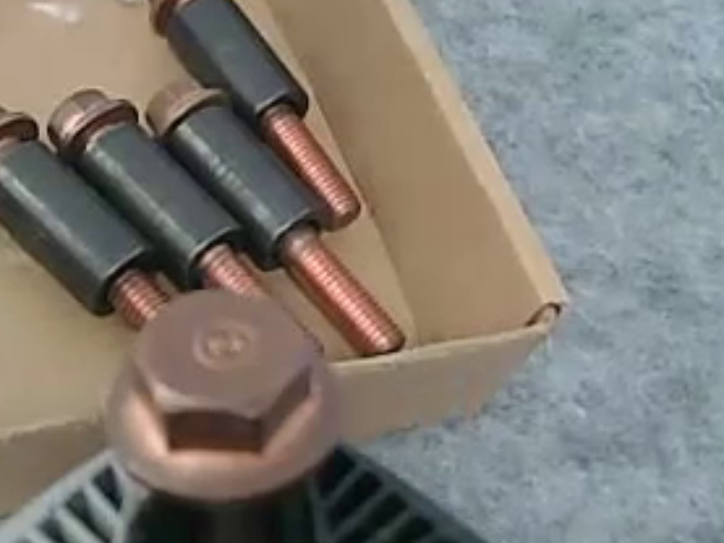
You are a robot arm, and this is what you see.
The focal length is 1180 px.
Q: Not the length, the width: how wide is the copper-coloured hex-head bolt at (220, 403)? Use a full sentence.
A: To fit around the copper-coloured hex-head bolt at (220, 403), the fingers should spread 0.9 inches.
Q: How far away does the copper-coloured hex-head bolt at (220, 403) sit from the point where this was shot? Use a full sentence.
A: The picture puts the copper-coloured hex-head bolt at (220, 403) at a depth of 4.3 inches.
